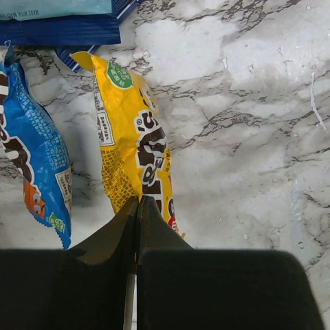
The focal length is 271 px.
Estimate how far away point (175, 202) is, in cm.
19.8
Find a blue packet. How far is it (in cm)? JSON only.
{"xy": [34, 158], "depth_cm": 15.9}
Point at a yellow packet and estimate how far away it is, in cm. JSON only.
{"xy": [137, 148], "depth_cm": 14.2}
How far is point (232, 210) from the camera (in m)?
0.196
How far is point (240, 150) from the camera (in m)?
0.187
